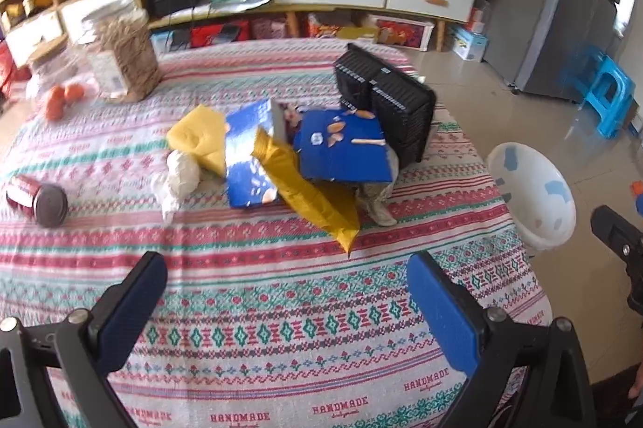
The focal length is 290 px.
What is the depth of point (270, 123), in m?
0.238
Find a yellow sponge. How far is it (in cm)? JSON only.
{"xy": [197, 142], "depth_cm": 28.8}
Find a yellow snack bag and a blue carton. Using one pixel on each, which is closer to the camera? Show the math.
Yellow snack bag: pixel (312, 187), depth: about 20.4 cm
Blue carton: pixel (340, 148), depth: about 22.5 cm
Comparison: 20.4 < 22.5
Closer: yellow snack bag
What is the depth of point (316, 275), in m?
0.225
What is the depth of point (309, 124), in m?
0.246
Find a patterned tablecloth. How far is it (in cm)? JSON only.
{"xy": [252, 345], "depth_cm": 18.6}
